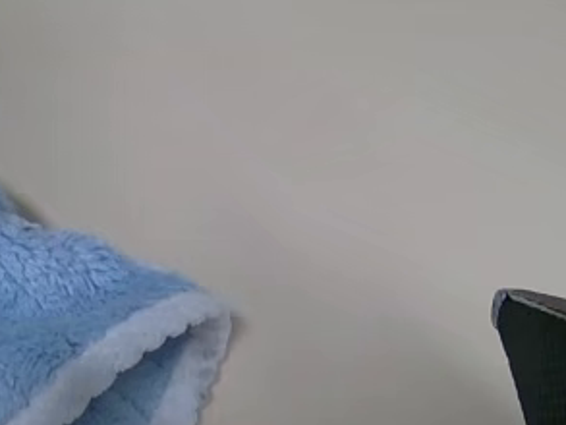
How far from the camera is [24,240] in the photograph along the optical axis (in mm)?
163

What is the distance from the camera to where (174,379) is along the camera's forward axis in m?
0.16

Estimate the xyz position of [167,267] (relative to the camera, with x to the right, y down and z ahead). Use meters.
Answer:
(-0.027, 0.013, 0.179)

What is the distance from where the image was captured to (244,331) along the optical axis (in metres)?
0.17

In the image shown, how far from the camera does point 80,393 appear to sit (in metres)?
0.14

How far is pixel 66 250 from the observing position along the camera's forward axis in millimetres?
166

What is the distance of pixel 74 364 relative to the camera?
14.0 centimetres

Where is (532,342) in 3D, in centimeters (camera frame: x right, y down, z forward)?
(3.0, 1.6, 9.7)

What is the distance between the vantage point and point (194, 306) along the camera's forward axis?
6.24 inches

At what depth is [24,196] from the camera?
0.611ft

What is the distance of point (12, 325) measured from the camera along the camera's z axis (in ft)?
0.49
